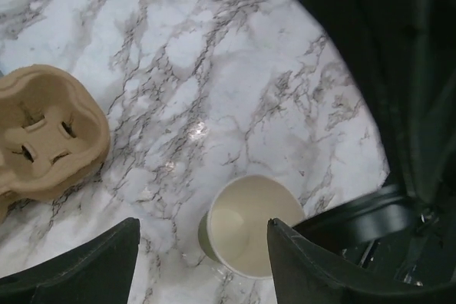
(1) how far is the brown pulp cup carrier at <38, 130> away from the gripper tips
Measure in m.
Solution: approx. 0.238m
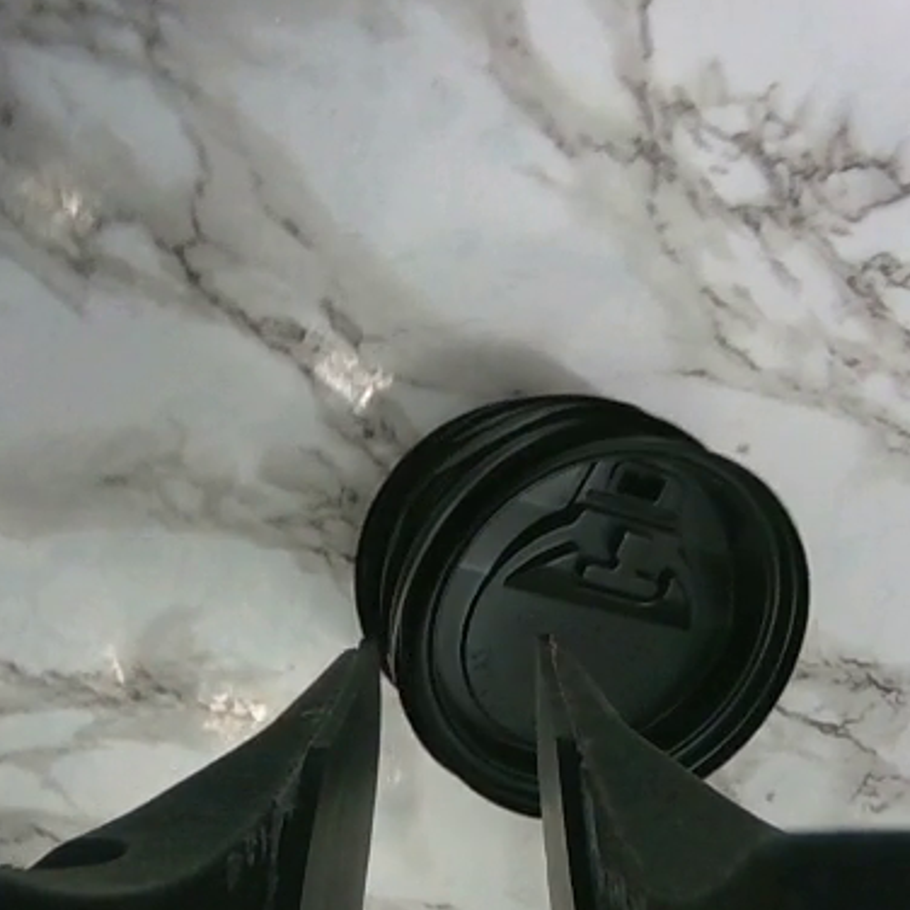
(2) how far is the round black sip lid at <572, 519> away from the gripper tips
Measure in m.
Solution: approx. 0.065m
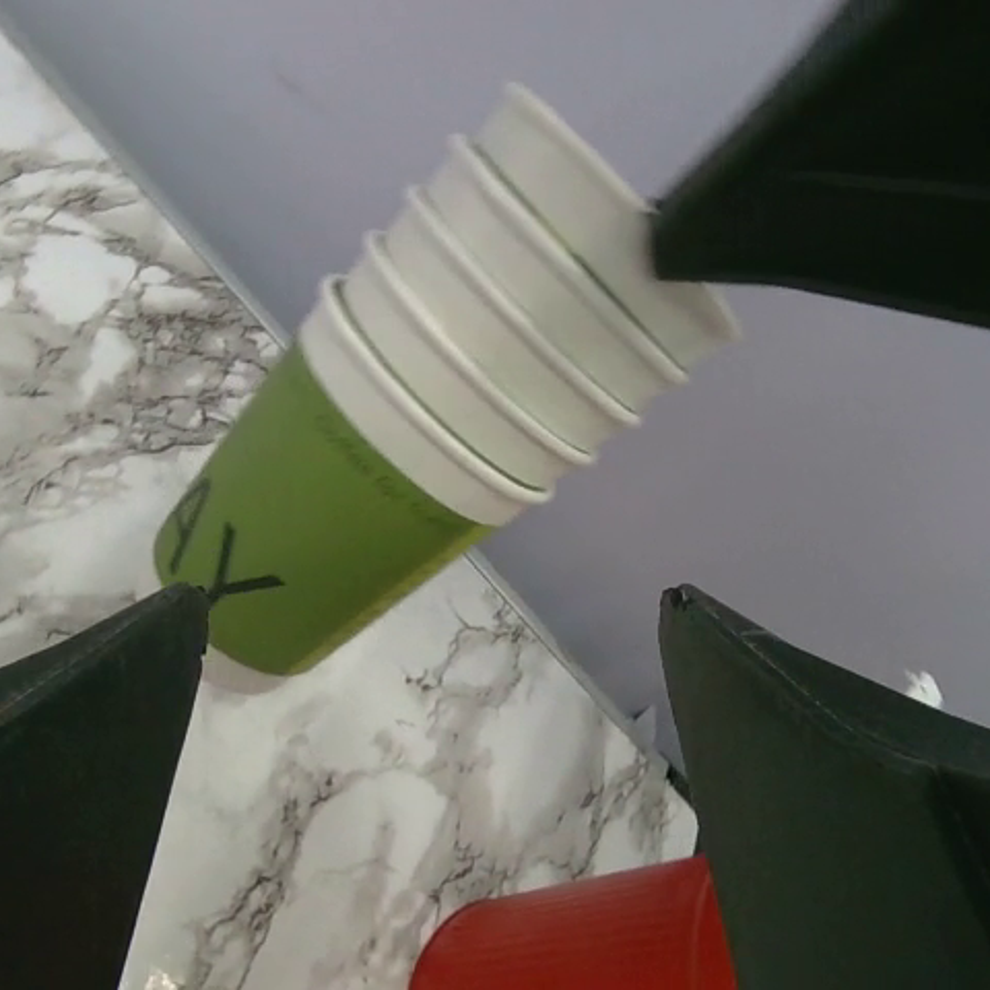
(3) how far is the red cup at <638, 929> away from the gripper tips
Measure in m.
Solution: approx. 0.161m
